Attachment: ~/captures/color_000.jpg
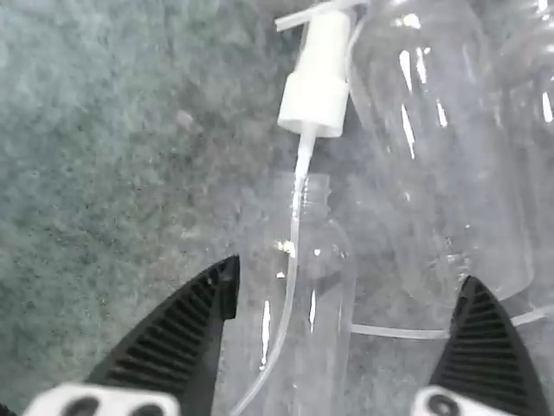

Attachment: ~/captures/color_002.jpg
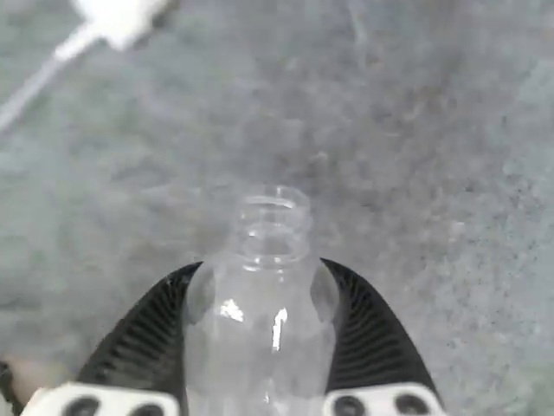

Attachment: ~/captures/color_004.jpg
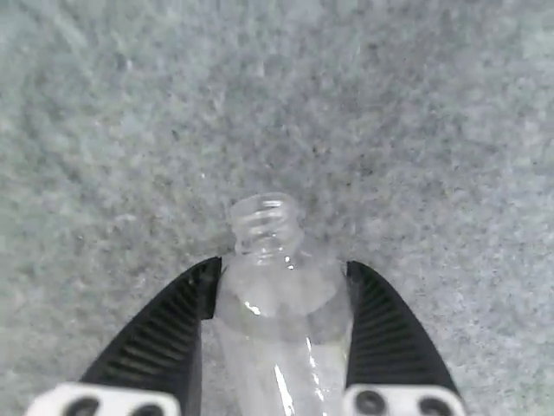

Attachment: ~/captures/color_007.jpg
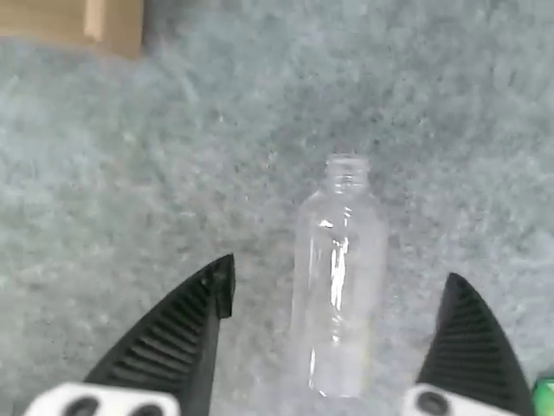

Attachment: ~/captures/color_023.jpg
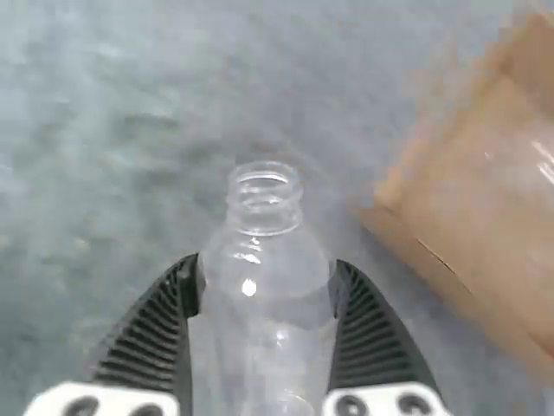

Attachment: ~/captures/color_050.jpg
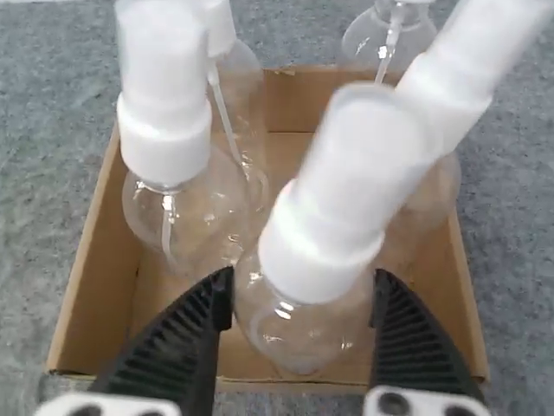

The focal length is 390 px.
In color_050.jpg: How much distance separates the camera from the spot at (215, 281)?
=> 11.4 cm
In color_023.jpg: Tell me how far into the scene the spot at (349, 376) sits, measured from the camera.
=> 8.7 cm
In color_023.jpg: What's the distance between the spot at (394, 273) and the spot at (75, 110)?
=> 22.6 cm
